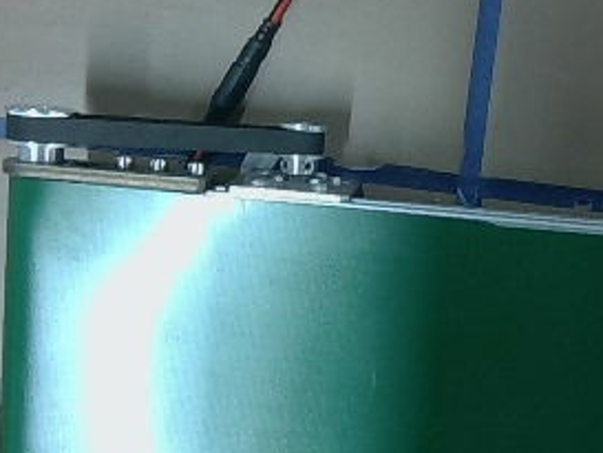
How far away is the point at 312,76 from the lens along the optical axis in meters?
0.466

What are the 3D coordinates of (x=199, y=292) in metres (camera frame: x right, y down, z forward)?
(-0.040, 0.026, 0.416)

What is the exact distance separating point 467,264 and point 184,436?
0.134 meters

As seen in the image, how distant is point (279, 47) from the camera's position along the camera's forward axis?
0.466 metres

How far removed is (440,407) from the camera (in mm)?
412

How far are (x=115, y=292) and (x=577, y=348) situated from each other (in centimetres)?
18.5

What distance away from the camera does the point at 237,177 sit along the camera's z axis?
1.396ft

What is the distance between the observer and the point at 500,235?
39.8 cm

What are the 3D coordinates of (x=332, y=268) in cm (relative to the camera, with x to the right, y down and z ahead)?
(1.2, 1.7, 40.8)

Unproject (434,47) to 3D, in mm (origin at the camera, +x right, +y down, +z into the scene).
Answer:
(60, -81, 457)

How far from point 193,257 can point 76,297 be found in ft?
0.163

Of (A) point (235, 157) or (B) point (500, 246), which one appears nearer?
(B) point (500, 246)

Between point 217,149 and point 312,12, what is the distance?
85 mm

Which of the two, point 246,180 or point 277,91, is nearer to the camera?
point 246,180

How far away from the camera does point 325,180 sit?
44.4 cm

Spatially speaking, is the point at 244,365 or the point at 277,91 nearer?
the point at 244,365

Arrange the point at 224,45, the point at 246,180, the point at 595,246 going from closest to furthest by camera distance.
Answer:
the point at 595,246, the point at 246,180, the point at 224,45

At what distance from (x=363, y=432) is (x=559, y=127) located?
16.3 centimetres

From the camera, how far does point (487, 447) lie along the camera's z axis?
1.352ft

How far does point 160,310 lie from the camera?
1.373ft

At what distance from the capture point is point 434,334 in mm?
408

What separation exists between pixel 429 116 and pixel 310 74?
58 millimetres

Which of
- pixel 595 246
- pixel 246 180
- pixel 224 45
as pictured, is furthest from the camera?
pixel 224 45
